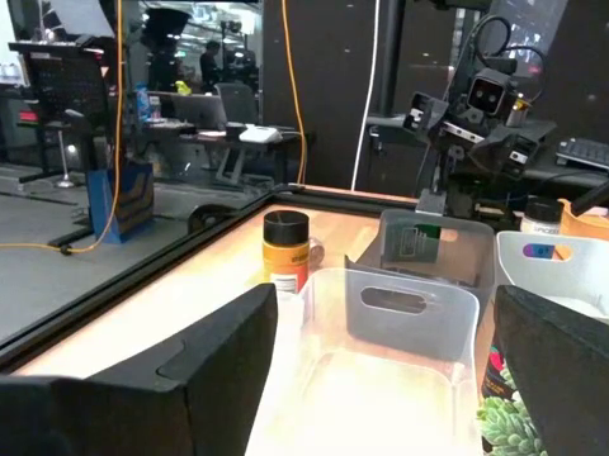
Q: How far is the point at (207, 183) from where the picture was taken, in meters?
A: Roughly 3.747 meters from the viewpoint.
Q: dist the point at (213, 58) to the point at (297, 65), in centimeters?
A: It's about 111.6 centimeters.
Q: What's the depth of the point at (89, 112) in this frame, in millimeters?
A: Depth: 2251 millimeters.
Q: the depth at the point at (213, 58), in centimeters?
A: 341.6 centimeters, roughly.
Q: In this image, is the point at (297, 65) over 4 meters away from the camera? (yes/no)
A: no
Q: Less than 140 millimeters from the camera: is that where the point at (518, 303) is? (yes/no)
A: yes
